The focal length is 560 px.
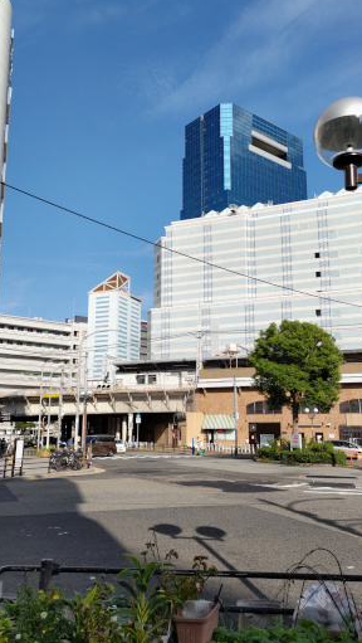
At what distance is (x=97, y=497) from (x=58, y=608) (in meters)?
14.6

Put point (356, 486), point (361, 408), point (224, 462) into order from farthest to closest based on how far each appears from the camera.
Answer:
point (361, 408), point (224, 462), point (356, 486)

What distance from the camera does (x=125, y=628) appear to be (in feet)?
12.3

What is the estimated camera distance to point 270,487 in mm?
20578

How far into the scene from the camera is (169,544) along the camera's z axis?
1043cm

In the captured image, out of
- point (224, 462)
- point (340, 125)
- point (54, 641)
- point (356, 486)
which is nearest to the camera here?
point (54, 641)

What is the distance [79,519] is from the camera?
1366cm

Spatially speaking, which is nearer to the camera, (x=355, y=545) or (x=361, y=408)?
(x=355, y=545)

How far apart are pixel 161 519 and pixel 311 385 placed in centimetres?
2837

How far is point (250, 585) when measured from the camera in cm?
799

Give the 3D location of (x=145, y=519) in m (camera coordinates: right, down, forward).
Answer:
(-0.86, 4.73, 13.42)

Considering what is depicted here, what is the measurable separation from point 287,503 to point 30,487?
11.1 metres

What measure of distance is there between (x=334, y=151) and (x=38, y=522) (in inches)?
439

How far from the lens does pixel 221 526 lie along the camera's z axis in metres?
12.3

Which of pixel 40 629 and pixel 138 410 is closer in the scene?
pixel 40 629

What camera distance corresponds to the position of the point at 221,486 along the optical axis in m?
21.0

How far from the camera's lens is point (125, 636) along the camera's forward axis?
3.78 meters

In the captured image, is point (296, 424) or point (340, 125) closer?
point (340, 125)

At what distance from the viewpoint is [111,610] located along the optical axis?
4.09 metres

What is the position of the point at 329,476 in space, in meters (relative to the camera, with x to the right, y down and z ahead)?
(6.87, 7.13, 25.70)

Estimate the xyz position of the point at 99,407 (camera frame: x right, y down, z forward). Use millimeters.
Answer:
(-11146, 11771, 76993)

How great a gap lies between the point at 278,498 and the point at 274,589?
9607 millimetres

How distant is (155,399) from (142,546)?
65083 mm
